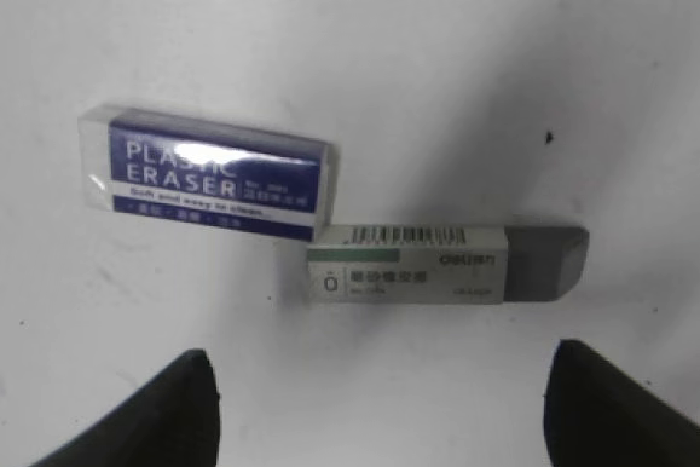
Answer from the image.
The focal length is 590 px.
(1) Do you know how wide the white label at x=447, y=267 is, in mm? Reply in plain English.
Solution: The white label at x=447, y=267 is roughly 18 mm across.
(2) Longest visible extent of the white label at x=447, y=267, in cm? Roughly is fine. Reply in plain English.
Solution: The physical length of the white label at x=447, y=267 comes to roughly 5 cm.
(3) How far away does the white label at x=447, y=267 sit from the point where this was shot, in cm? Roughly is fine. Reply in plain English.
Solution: Relative to the camera, the white label at x=447, y=267 sits at a depth of 14 cm.
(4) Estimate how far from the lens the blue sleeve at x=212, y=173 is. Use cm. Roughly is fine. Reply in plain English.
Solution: Relative to the camera, the blue sleeve at x=212, y=173 sits at a depth of 13 cm.
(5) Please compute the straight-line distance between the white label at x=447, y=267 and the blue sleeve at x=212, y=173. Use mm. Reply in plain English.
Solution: Measured in 3D, the distance from the white label at x=447, y=267 to the blue sleeve at x=212, y=173 is 56 mm.
